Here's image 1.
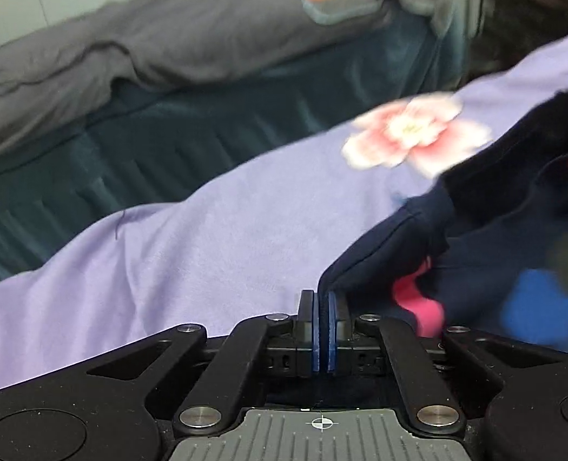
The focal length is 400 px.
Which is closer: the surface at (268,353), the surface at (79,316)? the surface at (268,353)
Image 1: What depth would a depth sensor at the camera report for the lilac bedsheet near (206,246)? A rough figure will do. 0.31m
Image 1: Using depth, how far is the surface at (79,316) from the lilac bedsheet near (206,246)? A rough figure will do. 0.12m
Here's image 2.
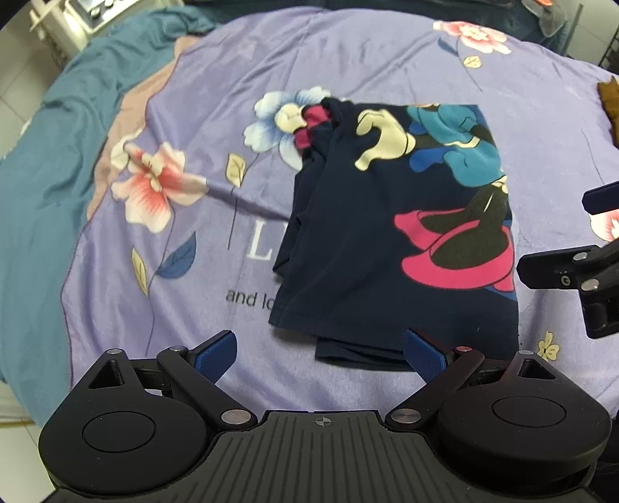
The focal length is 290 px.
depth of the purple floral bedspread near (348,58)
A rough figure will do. 0.34m
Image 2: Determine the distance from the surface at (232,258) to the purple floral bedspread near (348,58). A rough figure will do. 0.33m
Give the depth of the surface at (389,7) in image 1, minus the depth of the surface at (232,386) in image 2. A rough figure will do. 0.38m
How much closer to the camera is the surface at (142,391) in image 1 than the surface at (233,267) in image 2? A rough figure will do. 0.19m
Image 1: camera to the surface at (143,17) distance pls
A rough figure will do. 0.80m
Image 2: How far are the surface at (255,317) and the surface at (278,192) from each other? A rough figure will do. 0.12m
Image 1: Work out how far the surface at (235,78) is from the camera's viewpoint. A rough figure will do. 0.65m
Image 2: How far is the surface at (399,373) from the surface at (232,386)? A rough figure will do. 0.14m
